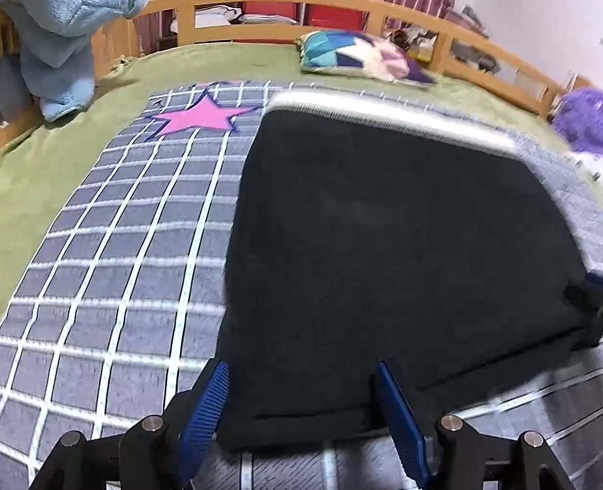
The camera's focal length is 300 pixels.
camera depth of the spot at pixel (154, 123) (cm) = 37
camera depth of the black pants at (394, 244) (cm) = 16
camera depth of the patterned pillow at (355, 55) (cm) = 63
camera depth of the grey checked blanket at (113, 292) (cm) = 17
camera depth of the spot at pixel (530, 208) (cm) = 21
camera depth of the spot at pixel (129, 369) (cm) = 14
